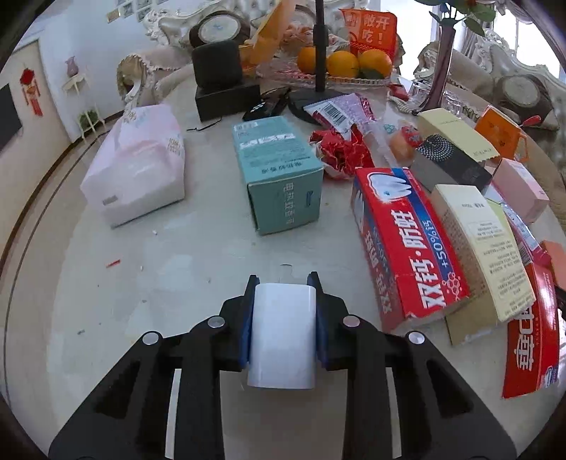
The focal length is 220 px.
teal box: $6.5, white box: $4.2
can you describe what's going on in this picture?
a black gripper is holding a small white item over a pale tabletop. various boxes and packets are spread around the back and right side of the table, with some fruit behind them. ornate, silvery-framed seating is in the background.
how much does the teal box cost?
$6.5
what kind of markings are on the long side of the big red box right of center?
it has large white capital lettering printed on it.
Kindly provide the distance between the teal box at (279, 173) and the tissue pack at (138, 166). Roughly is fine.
Close to 119mm.
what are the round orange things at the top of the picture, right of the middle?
they look like oranges or similar citrus fruit.
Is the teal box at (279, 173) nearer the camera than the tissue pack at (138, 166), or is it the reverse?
The teal box is closer.
